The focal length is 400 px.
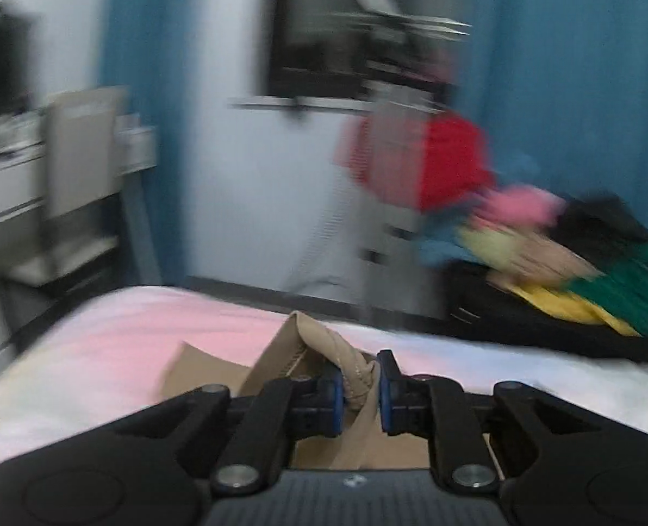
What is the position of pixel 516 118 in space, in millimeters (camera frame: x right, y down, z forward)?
(604, -463, 1125)

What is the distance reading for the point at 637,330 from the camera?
72.6cm

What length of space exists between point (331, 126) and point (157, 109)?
2.387 feet

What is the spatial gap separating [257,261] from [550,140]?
1217mm

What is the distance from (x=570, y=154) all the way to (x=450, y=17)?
0.657 m

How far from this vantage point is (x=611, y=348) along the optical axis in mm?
740

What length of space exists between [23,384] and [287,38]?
151.4 centimetres

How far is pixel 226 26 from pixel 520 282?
1.399 m

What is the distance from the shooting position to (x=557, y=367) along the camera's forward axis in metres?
0.373

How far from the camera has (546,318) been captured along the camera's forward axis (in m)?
0.804

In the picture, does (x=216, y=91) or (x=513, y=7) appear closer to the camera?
(x=513, y=7)

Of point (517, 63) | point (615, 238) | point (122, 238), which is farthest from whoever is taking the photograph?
point (122, 238)

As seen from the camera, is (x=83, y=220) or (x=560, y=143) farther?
(x=83, y=220)

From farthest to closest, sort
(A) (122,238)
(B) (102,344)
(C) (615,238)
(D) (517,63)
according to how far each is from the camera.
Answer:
(A) (122,238) → (D) (517,63) → (C) (615,238) → (B) (102,344)

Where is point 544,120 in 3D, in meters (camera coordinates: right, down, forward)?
(0.704, -0.463, 1.106)

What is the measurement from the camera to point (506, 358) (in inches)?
15.49

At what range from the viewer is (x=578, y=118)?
42.36 inches

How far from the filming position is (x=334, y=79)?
1.401 m

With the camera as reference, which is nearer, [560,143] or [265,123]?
[560,143]

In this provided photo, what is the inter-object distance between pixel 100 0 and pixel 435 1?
140.5 centimetres

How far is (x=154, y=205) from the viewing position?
63.46 inches

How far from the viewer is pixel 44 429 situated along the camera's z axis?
0.263 m

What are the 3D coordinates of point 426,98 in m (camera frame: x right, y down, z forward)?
(0.263, -0.434, 0.975)
